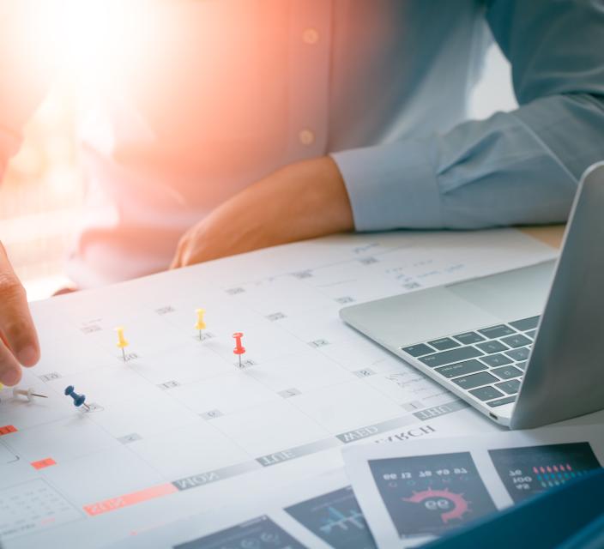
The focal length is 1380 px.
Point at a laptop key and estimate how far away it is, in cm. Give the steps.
Position in the image: (450, 356)
Endpoints: (419, 361), (481, 351)
Span in pixels = sqrt((481 - 419)^2 + (361 - 351)^2) = 63 px
Physical span ≈ 4.2 cm
Depth = focal length * physical span / span in pixels = 1380 * 4.2 / 63 = 92.0 cm
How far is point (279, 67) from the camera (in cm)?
133.9
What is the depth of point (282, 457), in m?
0.824
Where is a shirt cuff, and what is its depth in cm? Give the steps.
Position in the image: (391, 186)
Endpoints: (331, 154), (440, 213)
Span in pixels = sqrt((440 - 331)^2 + (213 - 154)^2) = 124 px
Physical span ≈ 10.5 cm
Depth = focal length * physical span / span in pixels = 1380 * 10.5 / 124 = 116.9 cm
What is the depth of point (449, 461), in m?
0.817
